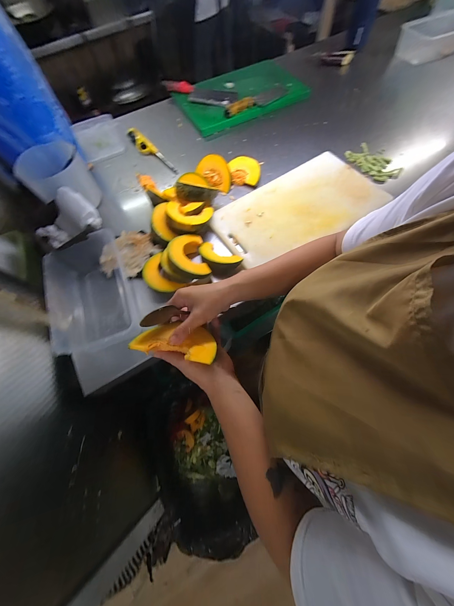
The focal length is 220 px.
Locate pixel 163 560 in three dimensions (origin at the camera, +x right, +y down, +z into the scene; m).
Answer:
(-0.280, 1.142, 0.989)

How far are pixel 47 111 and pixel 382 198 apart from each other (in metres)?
0.906

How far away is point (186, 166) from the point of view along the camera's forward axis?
73.2 cm

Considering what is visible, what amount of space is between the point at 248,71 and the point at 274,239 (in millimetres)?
884

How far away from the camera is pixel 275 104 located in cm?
82.5

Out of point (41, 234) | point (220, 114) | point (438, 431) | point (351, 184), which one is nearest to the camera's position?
point (438, 431)

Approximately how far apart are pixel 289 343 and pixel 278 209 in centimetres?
46.3

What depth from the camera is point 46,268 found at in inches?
19.42

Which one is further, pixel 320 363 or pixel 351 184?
pixel 351 184

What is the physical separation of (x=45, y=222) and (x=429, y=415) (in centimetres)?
80.6

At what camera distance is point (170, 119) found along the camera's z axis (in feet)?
2.832

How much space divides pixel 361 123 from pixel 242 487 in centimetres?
114.2

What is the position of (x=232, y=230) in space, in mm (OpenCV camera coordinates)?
(15, -191, 586)

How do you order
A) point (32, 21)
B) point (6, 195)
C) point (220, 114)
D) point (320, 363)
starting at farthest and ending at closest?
1. point (32, 21)
2. point (220, 114)
3. point (6, 195)
4. point (320, 363)

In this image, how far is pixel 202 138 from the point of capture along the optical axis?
0.801 m

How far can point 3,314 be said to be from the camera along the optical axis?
0.396 metres

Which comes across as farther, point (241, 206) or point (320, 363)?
point (241, 206)

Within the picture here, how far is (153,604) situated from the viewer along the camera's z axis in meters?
0.882

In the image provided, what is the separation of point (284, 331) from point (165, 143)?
0.828m

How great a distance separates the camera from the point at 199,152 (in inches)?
30.12

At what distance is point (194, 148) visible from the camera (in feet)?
2.555

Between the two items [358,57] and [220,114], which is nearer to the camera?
[220,114]

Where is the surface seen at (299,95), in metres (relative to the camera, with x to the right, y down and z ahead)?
(0.278, -0.800, 0.859)
